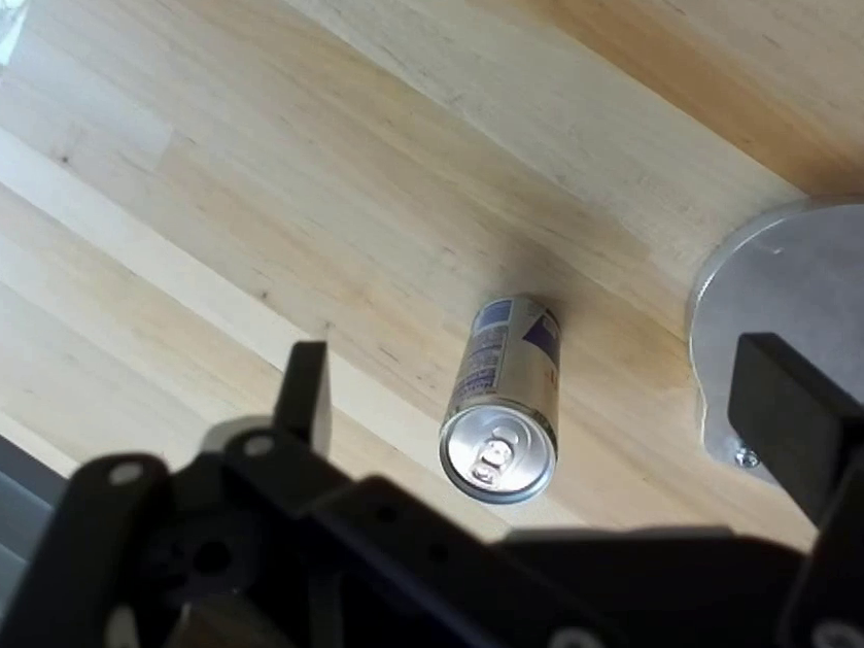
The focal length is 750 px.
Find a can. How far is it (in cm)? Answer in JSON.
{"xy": [498, 425], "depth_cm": 32.7}
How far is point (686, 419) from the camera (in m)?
0.445
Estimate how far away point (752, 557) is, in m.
0.091
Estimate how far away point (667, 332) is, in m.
0.429
